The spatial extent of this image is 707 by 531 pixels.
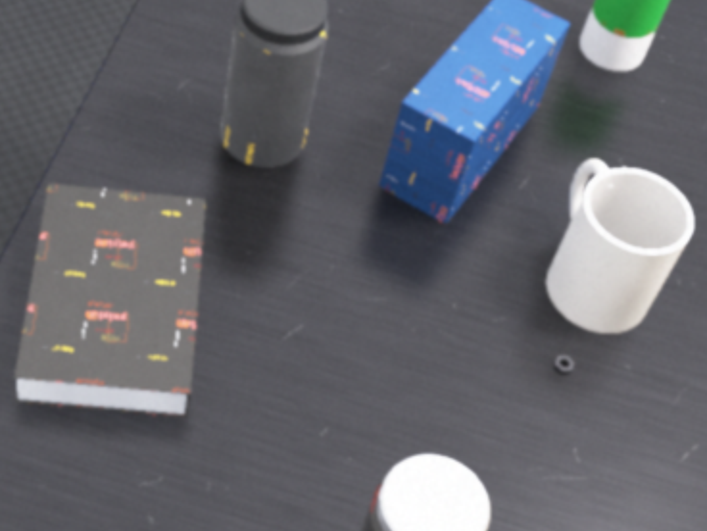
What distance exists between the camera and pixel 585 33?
4.188 ft

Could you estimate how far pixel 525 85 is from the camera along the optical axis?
1.115 m

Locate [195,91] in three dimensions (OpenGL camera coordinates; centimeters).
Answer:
(-13.6, 15.0, -117.1)

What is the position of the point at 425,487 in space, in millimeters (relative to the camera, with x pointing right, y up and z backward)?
(43, -134, -838)

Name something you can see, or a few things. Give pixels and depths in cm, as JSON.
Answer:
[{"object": "box", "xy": [471, 104], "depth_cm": 107.1}]

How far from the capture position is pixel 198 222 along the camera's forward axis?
104.5 centimetres

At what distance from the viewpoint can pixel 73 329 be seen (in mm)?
966

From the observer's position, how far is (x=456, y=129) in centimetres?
105.1

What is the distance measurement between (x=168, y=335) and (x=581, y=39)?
531mm

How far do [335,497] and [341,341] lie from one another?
131mm

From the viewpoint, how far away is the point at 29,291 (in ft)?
3.213

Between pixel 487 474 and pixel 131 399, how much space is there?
258mm

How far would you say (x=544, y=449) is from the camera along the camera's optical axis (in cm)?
101.1

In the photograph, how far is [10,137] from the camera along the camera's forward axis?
2072 mm
